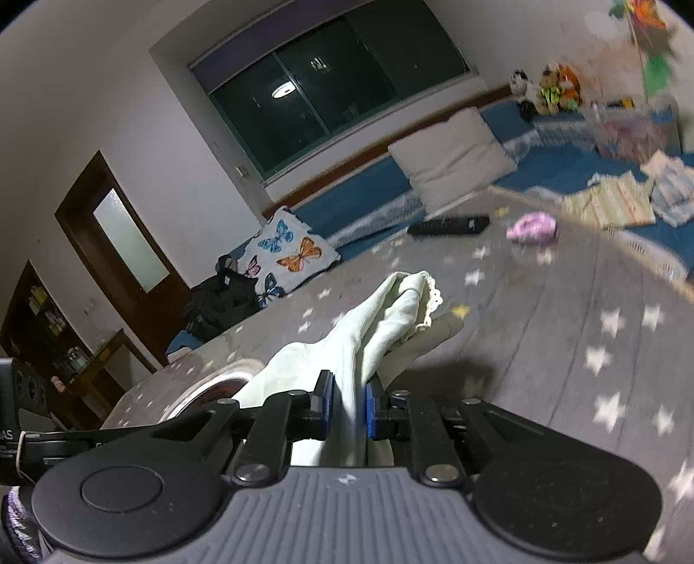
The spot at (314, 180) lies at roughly 2.099 metres from the camera.
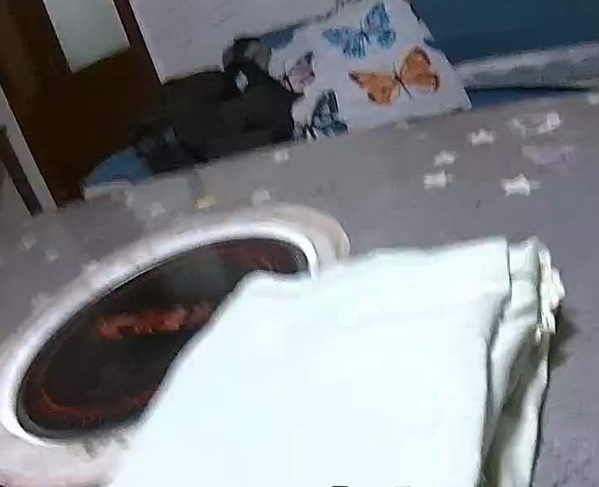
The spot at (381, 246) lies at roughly 0.405 metres from the camera.
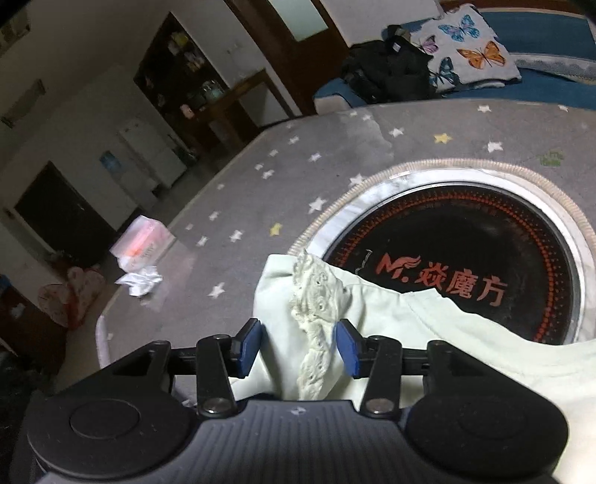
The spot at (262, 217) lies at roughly 0.401 metres from the camera.
